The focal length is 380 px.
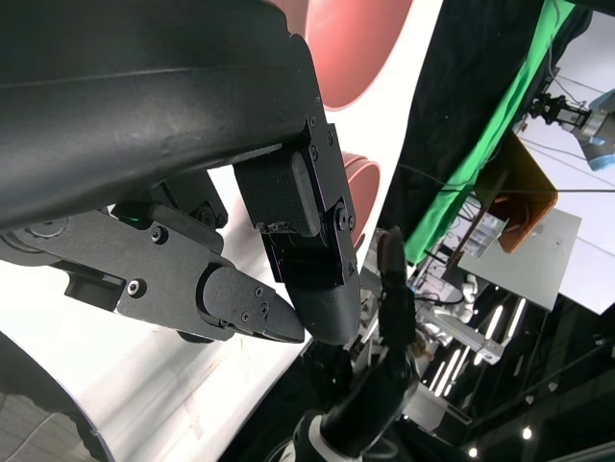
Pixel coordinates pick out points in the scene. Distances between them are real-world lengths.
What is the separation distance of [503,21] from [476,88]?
5.22 inches

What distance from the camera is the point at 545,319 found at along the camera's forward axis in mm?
4793

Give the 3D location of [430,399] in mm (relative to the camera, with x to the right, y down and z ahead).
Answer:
(1486, 2124, 4765)

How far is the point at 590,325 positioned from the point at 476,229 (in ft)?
13.026

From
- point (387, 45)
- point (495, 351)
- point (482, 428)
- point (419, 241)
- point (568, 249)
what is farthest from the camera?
point (482, 428)

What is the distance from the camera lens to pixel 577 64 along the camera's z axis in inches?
62.38

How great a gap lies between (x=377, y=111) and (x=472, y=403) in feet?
17.240

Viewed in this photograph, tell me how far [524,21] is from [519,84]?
4.83 inches

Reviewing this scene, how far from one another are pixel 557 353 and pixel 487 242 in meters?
4.119

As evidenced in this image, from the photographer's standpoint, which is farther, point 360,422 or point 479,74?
point 479,74

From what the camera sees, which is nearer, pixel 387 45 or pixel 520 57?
pixel 387 45

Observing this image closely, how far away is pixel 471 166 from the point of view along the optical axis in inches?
37.26

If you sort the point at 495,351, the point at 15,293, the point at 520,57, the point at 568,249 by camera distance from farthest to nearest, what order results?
the point at 495,351, the point at 568,249, the point at 520,57, the point at 15,293

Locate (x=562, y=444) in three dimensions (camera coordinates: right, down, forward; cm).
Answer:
(225.9, 192.7, 341.1)

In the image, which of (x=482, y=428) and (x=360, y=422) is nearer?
(x=360, y=422)

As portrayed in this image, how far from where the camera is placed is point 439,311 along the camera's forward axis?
9.551 ft

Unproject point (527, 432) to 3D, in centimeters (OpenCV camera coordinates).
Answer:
(222.8, 209.6, 392.1)

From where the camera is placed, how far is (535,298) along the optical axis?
1413 millimetres

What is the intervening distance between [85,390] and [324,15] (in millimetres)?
282

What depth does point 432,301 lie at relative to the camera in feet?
9.643

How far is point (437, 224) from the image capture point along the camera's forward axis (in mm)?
1081

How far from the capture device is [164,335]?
29.7cm

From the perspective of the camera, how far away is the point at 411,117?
3.019 ft
